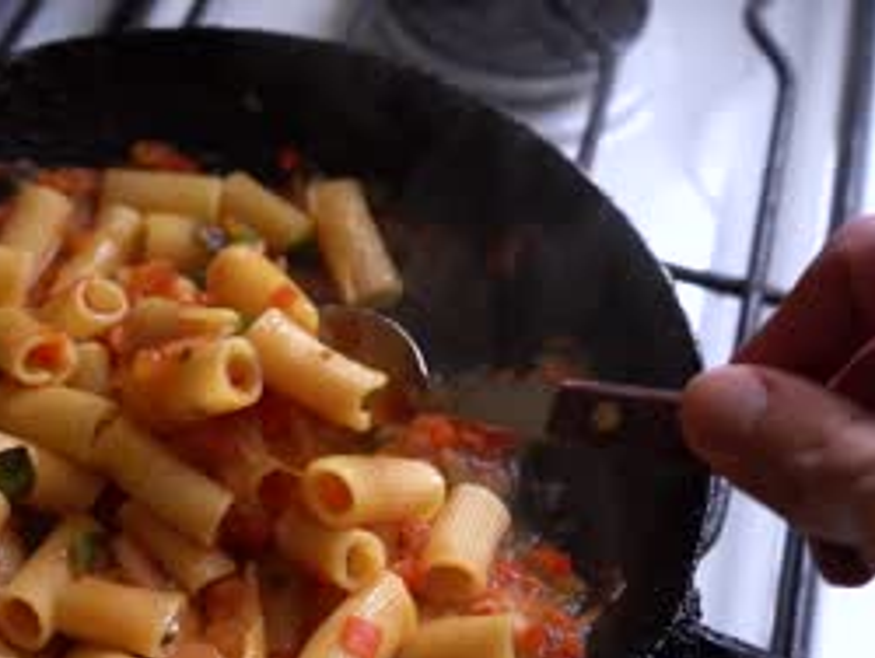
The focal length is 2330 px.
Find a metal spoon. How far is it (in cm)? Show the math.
Pixel: (512, 393)
Opposite edges: (323, 334), (691, 453)
Apparent size = √((691 - 323)² + (453 - 334)²) = 387 px
True size ≈ 9.8 cm
Depth = focal length × true size / apparent size = 2330 × 9.8 / 387 = 59.0 cm
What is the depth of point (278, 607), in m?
0.604
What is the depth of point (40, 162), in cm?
69.8
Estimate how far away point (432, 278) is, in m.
0.675
